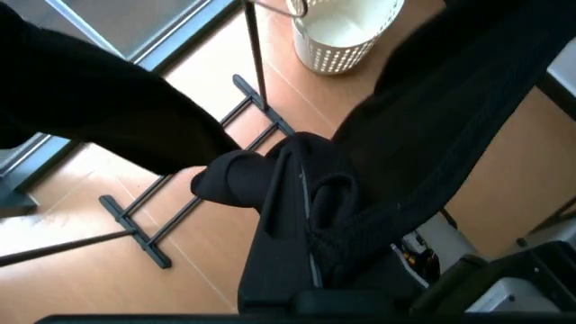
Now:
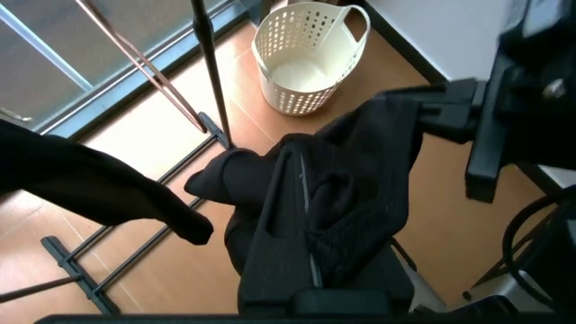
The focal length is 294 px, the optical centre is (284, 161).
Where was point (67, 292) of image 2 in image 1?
[125, 243]
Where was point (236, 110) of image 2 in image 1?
[269, 70]
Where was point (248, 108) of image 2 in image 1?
[281, 67]
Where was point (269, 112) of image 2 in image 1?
[303, 71]
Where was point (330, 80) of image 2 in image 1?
[368, 33]
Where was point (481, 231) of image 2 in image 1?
[528, 192]
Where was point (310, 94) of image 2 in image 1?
[346, 50]
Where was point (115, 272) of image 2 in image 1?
[164, 227]
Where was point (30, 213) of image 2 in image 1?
[87, 175]
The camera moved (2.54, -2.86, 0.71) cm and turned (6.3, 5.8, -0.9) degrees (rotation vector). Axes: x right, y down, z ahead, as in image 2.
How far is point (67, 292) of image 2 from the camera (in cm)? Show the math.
Same point in image 1: (125, 243)
Lens distortion: small
With the camera's turn undone = (125, 243) rotated by (-6.3, -5.8, 0.9) degrees = (75, 283)
Parallax in y = 283 - 292 = -9 px, too small to triangulate
Estimated depth ≈ 106.7 cm
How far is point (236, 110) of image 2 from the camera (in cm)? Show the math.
Same point in image 1: (269, 70)
Lens distortion: small
With the camera's turn undone = (269, 70) rotated by (-6.3, -5.8, 0.9) degrees = (241, 103)
Parallax in y = 103 - 110 = -7 px, too small to triangulate
Estimated depth ≈ 131.2 cm
